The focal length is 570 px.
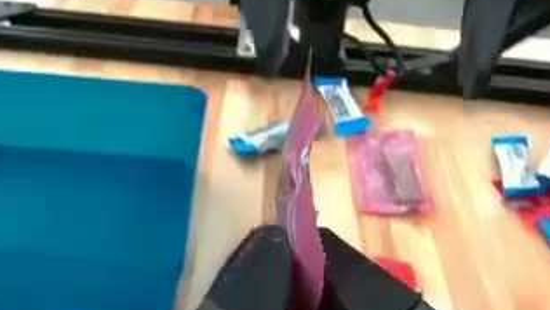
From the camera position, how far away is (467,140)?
0.546m

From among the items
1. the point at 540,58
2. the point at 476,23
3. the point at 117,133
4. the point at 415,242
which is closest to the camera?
the point at 476,23

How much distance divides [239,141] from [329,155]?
81 mm

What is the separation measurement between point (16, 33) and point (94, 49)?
0.084 metres

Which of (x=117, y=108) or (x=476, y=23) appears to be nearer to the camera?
(x=476, y=23)

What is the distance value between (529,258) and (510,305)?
0.178 ft

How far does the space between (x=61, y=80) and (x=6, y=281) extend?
0.180m

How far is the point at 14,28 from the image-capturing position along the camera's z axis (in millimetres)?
586

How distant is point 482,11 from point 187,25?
53.1 centimetres

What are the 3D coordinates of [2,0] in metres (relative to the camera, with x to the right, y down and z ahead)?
(-0.312, -0.176, 0.626)

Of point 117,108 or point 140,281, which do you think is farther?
point 117,108

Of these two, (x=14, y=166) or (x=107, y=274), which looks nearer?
(x=107, y=274)

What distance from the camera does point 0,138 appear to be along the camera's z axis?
453mm

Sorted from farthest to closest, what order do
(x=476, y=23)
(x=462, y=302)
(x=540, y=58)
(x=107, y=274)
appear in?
(x=540, y=58) > (x=462, y=302) > (x=107, y=274) > (x=476, y=23)

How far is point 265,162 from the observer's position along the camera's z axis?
0.482m

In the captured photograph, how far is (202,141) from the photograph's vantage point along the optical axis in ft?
1.621

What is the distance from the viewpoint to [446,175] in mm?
498

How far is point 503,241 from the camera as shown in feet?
1.440

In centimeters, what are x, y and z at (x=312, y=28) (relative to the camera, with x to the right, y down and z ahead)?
(3.8, -13.1, 58.8)

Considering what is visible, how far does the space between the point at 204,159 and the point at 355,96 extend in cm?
19.1

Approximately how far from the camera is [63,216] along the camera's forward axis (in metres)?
0.403

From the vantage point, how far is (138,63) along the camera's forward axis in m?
0.591

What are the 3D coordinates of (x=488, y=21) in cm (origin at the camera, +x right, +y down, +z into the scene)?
(5.2, -3.3, 14.0)
